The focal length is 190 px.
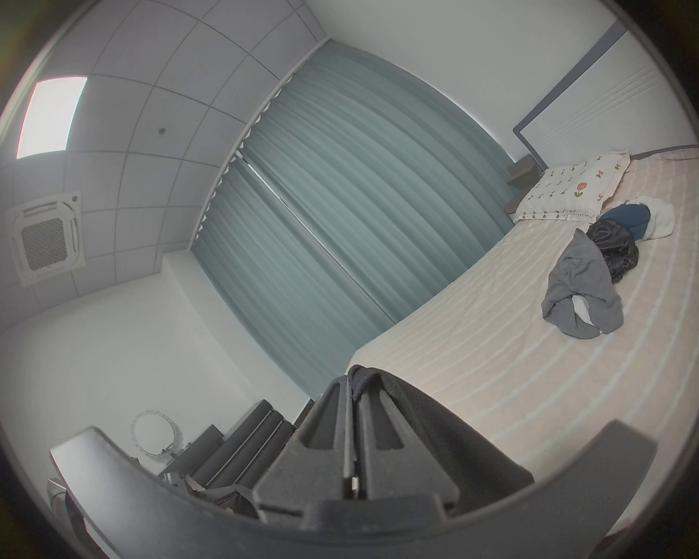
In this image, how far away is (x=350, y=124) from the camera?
1.350 m

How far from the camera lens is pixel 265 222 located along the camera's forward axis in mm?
1820

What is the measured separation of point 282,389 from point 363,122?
119.05 inches

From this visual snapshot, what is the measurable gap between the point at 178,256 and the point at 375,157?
9.328 feet

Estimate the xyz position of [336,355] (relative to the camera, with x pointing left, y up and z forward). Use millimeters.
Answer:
(130, -813, 1952)

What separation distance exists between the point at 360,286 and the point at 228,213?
71.24 inches

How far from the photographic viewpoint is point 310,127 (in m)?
1.451

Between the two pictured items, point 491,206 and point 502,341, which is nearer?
point 502,341

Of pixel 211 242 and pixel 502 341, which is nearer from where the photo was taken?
pixel 502 341

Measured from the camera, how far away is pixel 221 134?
1.445 metres

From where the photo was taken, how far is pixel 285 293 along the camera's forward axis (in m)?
1.948

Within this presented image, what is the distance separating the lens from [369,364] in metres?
1.089

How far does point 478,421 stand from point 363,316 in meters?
1.429

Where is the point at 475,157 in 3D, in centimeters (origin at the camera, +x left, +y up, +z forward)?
(-100.0, 97.0, 115.2)

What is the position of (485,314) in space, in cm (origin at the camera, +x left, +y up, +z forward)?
(-52.6, -13.3, 62.2)

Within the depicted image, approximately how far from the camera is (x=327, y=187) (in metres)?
1.550

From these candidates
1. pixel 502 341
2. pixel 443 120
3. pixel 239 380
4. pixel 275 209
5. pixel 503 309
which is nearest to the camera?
pixel 502 341

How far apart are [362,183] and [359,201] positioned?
15.2cm

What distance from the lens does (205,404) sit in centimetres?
156.8

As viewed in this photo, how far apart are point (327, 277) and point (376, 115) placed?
59.85 inches

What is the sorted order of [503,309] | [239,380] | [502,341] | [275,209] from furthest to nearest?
[239,380]
[275,209]
[503,309]
[502,341]

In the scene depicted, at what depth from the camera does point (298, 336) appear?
6.705 ft

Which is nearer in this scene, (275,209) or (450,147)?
(450,147)
